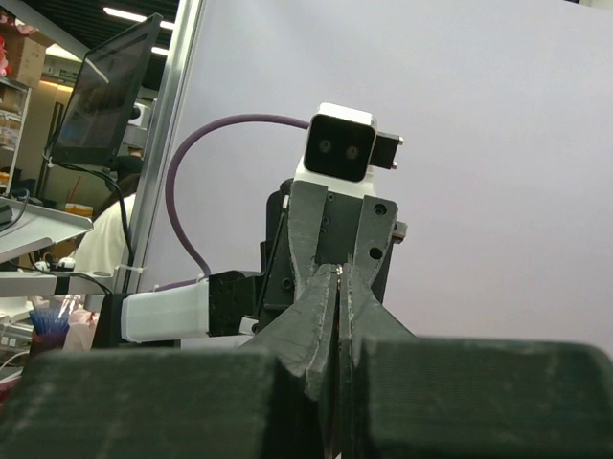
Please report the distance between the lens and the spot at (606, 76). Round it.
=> Its depth is about 65 cm.
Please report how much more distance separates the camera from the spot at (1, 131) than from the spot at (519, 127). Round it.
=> Just about 400 cm.
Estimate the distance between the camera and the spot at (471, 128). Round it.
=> Approximately 66 cm.
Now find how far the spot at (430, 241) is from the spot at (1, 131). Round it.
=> Straight line: 539 cm.
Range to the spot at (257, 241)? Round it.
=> 69 cm from the camera.
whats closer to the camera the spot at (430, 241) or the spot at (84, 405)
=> The spot at (84, 405) is the nearer one.
